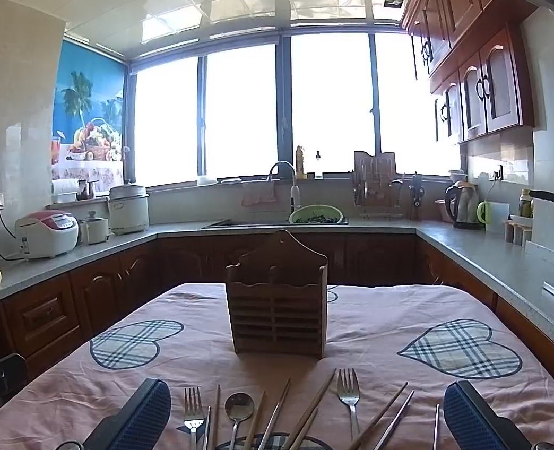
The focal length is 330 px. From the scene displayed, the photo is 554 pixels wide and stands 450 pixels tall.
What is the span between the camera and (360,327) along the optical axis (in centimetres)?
51.3

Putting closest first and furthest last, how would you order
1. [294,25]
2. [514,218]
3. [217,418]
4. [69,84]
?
1. [217,418]
2. [514,218]
3. [69,84]
4. [294,25]

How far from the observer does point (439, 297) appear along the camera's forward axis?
2.057ft

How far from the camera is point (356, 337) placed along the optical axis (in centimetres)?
48.3

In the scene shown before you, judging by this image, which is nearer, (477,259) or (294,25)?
(477,259)

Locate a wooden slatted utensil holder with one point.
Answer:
[278,302]

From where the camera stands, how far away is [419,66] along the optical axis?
5.942 ft

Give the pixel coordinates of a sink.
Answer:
(272, 224)

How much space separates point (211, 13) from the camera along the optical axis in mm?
1809

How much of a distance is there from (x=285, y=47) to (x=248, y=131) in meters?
0.68

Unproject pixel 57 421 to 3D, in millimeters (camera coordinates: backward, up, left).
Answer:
(-283, -222, 283)

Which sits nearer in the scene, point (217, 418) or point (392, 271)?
point (217, 418)

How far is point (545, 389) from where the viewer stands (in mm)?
260

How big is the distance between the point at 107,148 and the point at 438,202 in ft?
7.49

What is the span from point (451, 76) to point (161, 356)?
5.768 ft

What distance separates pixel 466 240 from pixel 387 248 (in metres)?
0.45

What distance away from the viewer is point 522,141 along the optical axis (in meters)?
1.17

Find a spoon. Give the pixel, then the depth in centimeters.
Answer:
(236, 412), 30.8 centimeters

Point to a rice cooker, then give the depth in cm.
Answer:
(47, 235), 113.6 cm

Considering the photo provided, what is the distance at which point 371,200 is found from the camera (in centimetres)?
183.7

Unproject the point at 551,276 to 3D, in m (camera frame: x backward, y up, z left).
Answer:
(-0.579, -0.089, -0.661)
